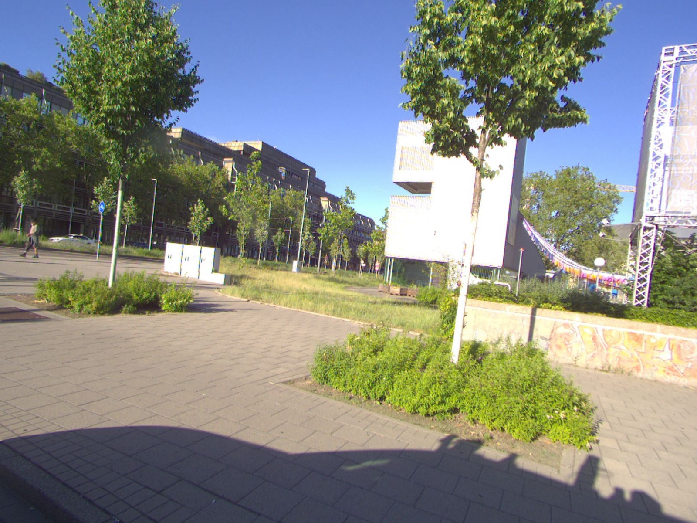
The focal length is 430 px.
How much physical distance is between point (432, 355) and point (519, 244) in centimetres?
3421

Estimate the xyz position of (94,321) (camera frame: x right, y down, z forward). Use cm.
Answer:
(-414, 94, 694)

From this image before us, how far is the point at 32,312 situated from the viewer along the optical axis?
23.7 feet

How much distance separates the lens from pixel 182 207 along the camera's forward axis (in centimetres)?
6959

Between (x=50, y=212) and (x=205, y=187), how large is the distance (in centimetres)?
2301

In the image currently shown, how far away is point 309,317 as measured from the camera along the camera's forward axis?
1021cm

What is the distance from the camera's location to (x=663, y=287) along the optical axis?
13829 millimetres

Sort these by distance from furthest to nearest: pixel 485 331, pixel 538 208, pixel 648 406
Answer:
pixel 538 208
pixel 485 331
pixel 648 406

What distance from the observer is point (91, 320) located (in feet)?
22.8

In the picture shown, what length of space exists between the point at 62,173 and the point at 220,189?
2698 cm

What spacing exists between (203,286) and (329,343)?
32.1 ft

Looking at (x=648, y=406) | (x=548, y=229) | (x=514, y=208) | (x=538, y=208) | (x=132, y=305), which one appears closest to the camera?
(x=648, y=406)

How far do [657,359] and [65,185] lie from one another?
248ft

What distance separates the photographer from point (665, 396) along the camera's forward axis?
6.24m

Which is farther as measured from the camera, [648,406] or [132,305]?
[132,305]

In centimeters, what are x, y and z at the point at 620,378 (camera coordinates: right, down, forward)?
(452, 188, 714)

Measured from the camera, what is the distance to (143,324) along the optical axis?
7.15 m

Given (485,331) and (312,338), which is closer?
(312,338)

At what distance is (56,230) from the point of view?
70.1m

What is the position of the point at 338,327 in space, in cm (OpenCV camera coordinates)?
(-22, 134, 897)

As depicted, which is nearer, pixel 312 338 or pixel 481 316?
pixel 312 338

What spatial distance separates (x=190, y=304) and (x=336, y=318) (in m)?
3.46

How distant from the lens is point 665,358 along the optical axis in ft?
23.9
